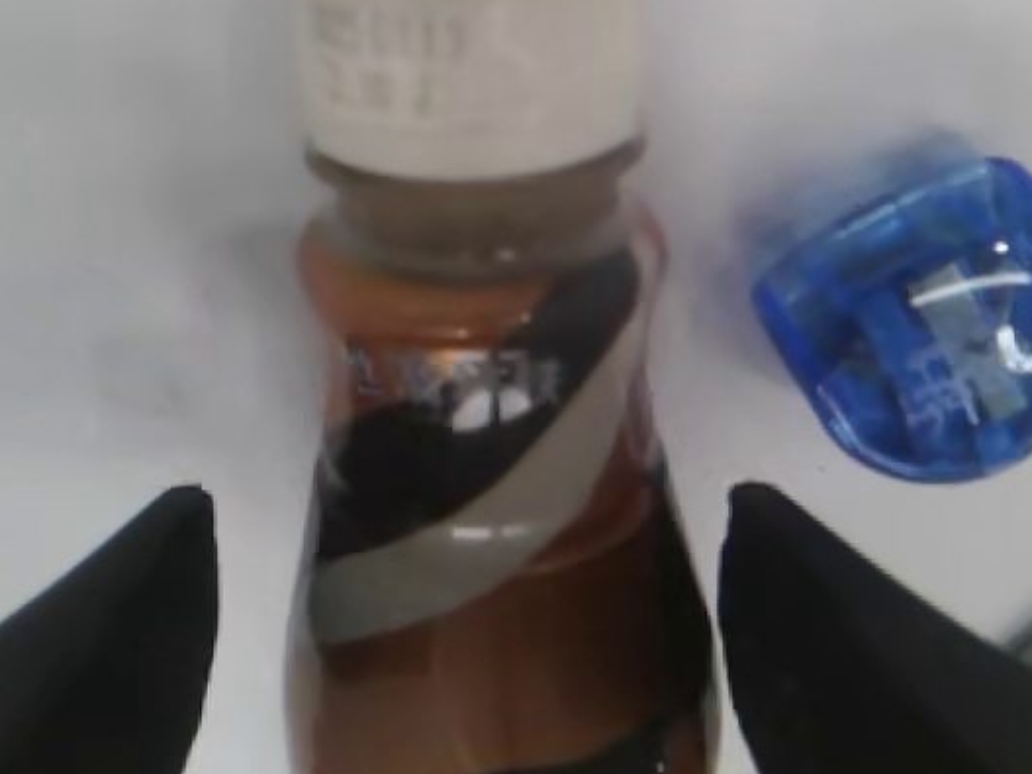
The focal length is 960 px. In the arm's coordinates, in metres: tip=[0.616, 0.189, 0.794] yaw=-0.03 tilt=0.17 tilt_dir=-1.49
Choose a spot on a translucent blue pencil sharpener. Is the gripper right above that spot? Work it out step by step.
Translucent blue pencil sharpener: pixel (919, 304)
Where the gripper would land: (472, 553)
Error right in the image ≈ 0.053 m
Error up in the image ≈ 0.030 m
Image right, in the arm's axes = (cos(yaw), sin(yaw)) = (cos(-0.03), sin(-0.03)) = (1.000, -0.030)
Image up, in the arm's axes = (-sin(yaw), cos(yaw)) = (0.030, 1.000)
Move = error right × image right + error up × image up = 0.053 × (1.000, -0.030) + 0.030 × (0.030, 1.000) = (0.054, 0.028) m
Goal = tip + move = (0.616, 0.189) + (0.054, 0.028) = (0.670, 0.217) m
Length of the move = √(0.054² + 0.028²) = 0.061 m
Lined up (within 0.02 m)? 0.061 ≥ 0.02, so no
